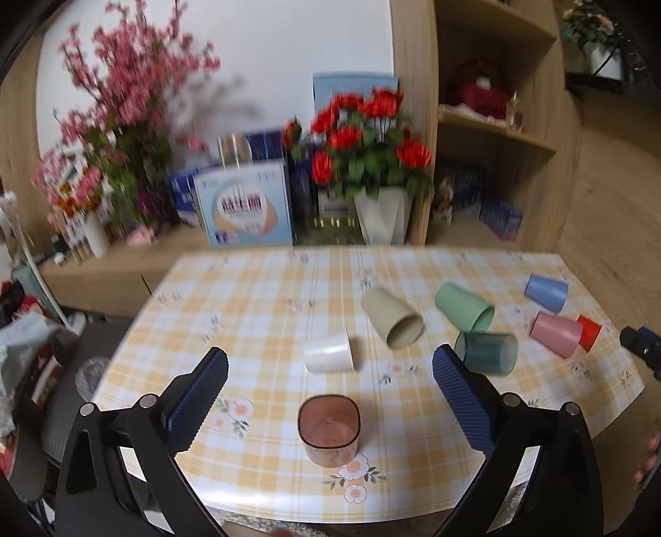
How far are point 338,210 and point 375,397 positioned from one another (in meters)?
0.685

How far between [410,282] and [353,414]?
362 mm

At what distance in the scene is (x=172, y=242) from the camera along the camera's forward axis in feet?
2.711

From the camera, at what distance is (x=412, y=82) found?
0.506m

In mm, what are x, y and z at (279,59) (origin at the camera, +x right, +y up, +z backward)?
(-172, 756, -642)

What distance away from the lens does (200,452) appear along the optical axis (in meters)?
0.249

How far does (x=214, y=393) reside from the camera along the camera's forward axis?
0.303ft

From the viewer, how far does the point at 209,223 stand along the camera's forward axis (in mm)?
714

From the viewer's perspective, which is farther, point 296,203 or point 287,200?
point 296,203

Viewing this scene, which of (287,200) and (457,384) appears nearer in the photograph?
(457,384)

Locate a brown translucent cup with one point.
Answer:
(329, 430)

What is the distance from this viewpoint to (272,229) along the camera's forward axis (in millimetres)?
730

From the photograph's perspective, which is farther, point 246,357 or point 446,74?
point 446,74

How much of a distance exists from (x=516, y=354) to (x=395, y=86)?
2.605ft

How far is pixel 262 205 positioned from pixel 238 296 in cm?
29.4

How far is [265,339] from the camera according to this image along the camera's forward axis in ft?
1.388

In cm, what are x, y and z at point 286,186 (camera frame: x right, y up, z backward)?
(-11.6, 24.4, -66.6)

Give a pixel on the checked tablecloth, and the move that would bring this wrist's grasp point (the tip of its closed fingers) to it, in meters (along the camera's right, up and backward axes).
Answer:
[265,314], offset (-0.122, -0.042, -0.342)

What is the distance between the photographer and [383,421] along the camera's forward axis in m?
0.295
